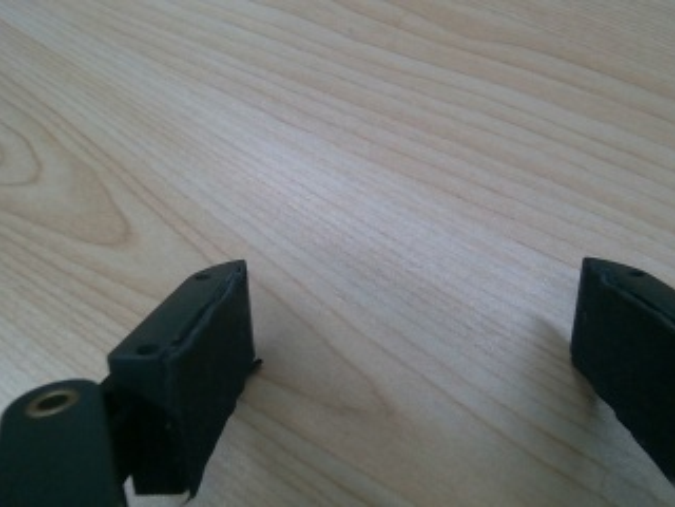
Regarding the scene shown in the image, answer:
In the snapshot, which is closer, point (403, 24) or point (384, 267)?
point (384, 267)

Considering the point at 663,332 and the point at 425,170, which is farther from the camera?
the point at 425,170

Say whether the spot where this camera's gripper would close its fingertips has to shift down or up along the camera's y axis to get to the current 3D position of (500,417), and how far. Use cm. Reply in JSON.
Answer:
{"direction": "down", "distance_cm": 2.9}

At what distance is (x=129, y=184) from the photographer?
5.32 inches

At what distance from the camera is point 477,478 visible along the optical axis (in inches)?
3.61

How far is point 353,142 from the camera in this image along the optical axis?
0.14 metres

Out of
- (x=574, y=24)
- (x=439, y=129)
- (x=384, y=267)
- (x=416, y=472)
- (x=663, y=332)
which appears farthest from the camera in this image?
(x=574, y=24)

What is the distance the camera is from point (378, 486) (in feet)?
0.30

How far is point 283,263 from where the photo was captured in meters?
0.12

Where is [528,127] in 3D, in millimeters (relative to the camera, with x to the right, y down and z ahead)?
(59, -39, 137)

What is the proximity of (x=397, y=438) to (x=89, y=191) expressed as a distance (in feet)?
0.35

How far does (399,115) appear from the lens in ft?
0.46

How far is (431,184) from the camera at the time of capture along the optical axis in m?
0.13

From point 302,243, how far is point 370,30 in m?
0.09

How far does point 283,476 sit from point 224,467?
0.48 inches

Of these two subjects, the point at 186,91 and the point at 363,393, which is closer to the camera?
the point at 363,393

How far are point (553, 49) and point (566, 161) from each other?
0.05 meters

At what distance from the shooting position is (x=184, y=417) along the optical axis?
6.5cm

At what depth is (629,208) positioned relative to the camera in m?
0.12

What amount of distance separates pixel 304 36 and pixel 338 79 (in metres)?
0.03

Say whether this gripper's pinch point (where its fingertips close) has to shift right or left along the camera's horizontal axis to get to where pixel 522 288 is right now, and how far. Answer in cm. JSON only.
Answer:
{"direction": "right", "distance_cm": 2.8}

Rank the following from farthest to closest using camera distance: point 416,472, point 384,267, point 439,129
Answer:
point 439,129
point 384,267
point 416,472

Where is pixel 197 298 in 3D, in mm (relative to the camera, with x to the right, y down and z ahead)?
(-22, 7, 76)

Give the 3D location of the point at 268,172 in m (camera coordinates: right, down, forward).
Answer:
(-0.019, -0.023, 0.135)

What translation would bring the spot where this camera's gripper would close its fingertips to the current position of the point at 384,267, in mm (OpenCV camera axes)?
(-6, -3, 6)

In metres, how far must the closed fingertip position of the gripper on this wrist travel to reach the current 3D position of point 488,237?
0.03

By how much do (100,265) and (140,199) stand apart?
0.070 ft
